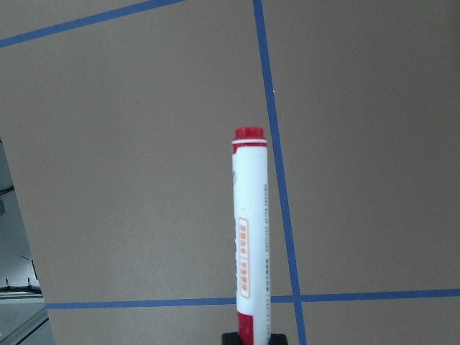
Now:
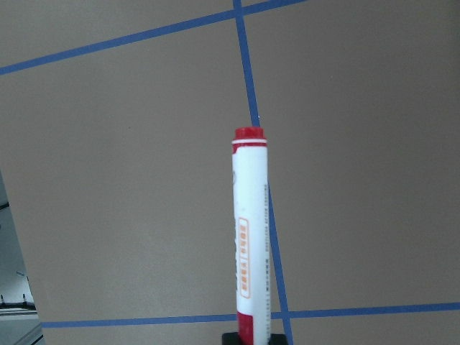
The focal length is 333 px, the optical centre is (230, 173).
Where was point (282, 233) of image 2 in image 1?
[295, 214]
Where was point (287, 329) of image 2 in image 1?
[298, 314]
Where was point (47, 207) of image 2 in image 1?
[51, 186]
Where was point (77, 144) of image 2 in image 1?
[82, 120]
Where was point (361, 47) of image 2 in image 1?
[384, 17]
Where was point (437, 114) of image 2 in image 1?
out of view
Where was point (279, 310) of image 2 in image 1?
[290, 293]
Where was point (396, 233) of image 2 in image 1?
[416, 215]
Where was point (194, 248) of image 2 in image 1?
[203, 229]
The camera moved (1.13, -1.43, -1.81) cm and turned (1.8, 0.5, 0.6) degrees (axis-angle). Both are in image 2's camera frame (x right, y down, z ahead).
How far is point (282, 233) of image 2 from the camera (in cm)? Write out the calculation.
Same point in image 1: (295, 214)
Lens distortion: small
With the camera's turn undone = (295, 214) rotated by (-1.8, -0.5, -0.6) degrees = (293, 224)
Shift in x = 293 - 282 = 11 px
Pixels from centre = 293 - 230 = 63 px
Depth = (focal length * move right - pixels from centre * move ahead) / shift = (333 * 1.13 - 63 * (-1.81)) / 11 = (376.29 - (-114.03)) / 11 = 490.32 / 11 = 44.6 cm
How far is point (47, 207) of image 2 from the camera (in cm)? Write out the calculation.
Same point in image 1: (51, 186)
Lens distortion: small
With the camera's turn undone = (51, 186) rotated by (-1.8, -0.5, -0.6) degrees = (47, 198)
Shift in y = 198 - 207 = -9 px, too small to triangulate
Depth by eye ~ 49.6 cm
